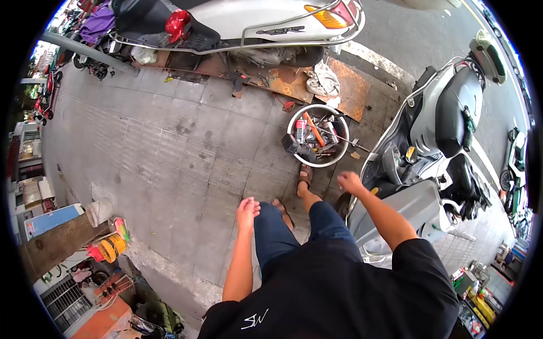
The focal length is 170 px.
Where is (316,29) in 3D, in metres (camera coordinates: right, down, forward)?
(0.152, -0.495, 0.458)

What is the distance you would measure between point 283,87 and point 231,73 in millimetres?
376

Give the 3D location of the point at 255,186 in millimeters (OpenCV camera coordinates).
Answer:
(-133, 130, 1285)

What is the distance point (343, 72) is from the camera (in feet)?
3.44

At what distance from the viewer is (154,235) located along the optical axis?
1.38m

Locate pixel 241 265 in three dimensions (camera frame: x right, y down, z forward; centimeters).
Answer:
(-9.4, 28.0, 44.4)

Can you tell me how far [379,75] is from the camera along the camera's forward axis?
44.41 inches

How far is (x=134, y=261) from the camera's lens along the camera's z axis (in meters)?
1.40

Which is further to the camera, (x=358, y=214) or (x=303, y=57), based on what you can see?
(x=303, y=57)

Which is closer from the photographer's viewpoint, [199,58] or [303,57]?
[303,57]

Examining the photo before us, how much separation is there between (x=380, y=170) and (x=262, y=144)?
0.82m

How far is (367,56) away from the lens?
1114 millimetres

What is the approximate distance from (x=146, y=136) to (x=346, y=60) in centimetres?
190.4

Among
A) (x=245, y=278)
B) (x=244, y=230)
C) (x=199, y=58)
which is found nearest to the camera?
(x=245, y=278)

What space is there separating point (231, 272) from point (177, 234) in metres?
1.27

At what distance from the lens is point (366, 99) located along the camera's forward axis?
44.01 inches

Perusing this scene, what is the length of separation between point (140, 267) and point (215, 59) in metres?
2.41

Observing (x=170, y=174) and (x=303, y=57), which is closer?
(x=303, y=57)

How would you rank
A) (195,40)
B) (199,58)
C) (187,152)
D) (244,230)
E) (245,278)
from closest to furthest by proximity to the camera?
(245,278), (244,230), (195,40), (199,58), (187,152)

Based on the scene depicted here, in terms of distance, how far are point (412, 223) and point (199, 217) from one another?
144.7cm

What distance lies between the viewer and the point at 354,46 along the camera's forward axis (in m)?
1.11

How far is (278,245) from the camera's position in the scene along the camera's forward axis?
1.982 ft

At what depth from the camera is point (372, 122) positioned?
1153mm
